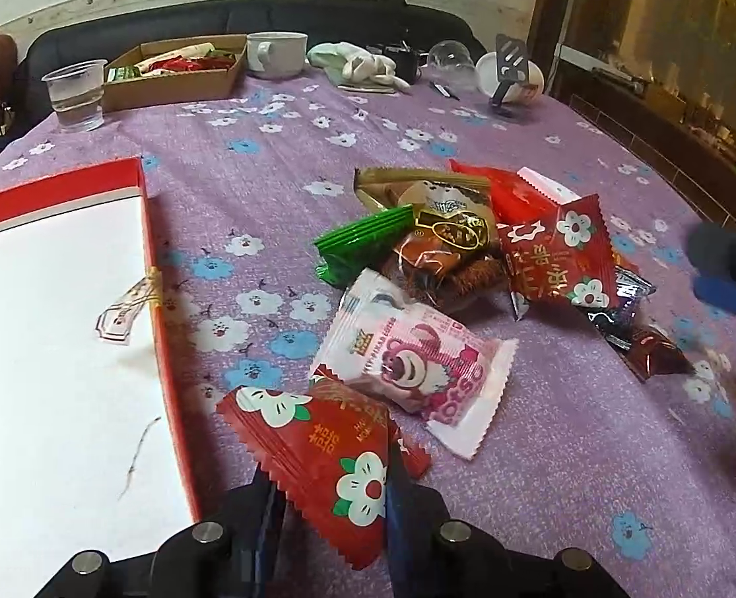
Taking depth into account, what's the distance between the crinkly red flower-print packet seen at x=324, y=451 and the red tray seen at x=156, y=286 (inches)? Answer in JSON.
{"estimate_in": 3.9}

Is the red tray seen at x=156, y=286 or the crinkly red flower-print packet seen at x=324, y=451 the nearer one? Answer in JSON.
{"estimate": "crinkly red flower-print packet"}

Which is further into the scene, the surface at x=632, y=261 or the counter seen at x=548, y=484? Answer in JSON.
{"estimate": "surface at x=632, y=261"}

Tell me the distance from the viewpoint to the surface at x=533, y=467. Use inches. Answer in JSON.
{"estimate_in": 5.7}

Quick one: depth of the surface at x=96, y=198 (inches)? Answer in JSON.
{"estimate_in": 8.7}

